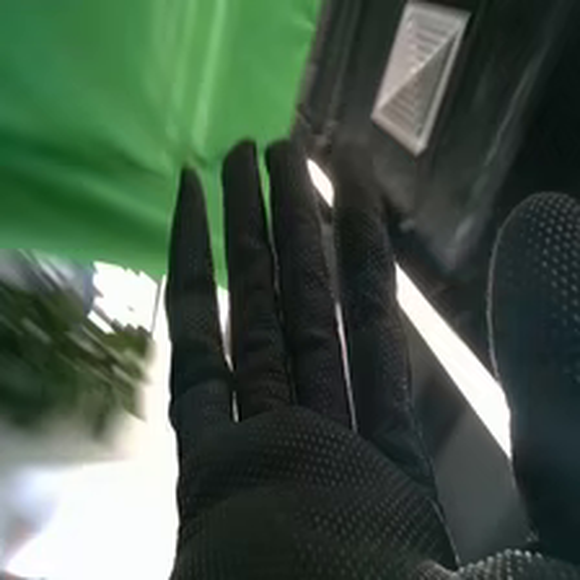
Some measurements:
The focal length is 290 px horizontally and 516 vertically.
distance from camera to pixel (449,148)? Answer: 1.66 meters
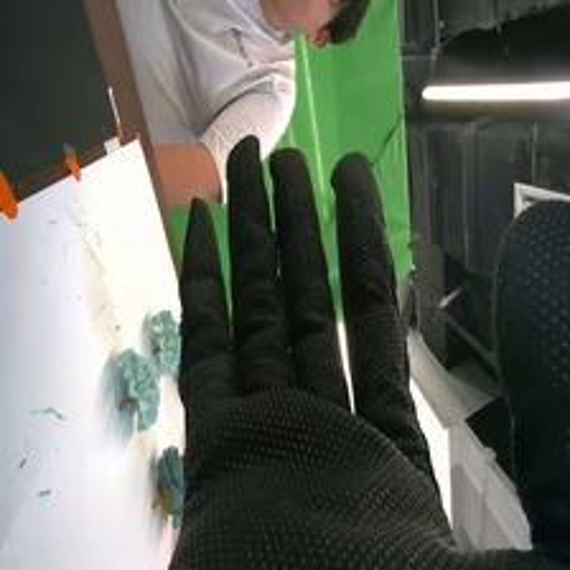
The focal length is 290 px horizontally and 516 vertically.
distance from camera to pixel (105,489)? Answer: 0.21 meters
